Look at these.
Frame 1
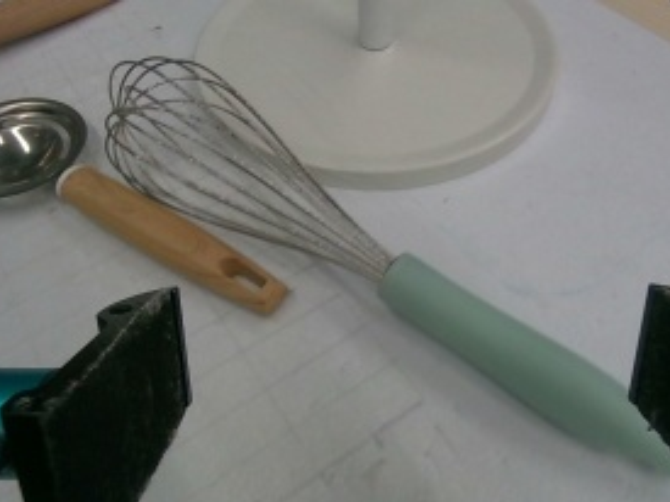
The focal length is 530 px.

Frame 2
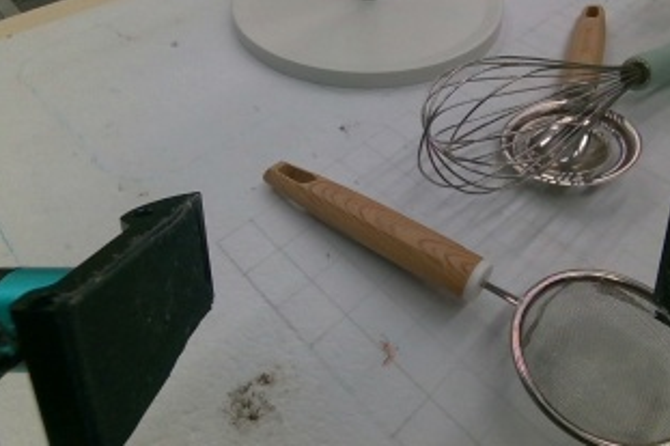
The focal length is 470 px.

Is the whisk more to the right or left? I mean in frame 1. left
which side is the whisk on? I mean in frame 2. right
